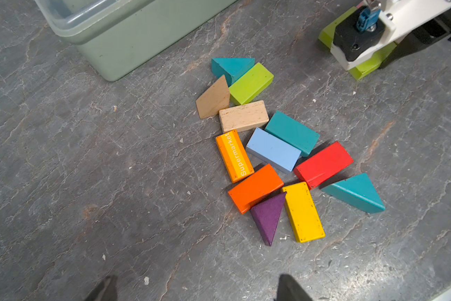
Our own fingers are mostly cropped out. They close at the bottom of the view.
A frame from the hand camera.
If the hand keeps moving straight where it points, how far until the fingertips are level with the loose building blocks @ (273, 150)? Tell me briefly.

Around 0.198 m to go.

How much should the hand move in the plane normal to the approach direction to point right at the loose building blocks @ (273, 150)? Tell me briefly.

You'd move 0.097 m right and 0.030 m down.

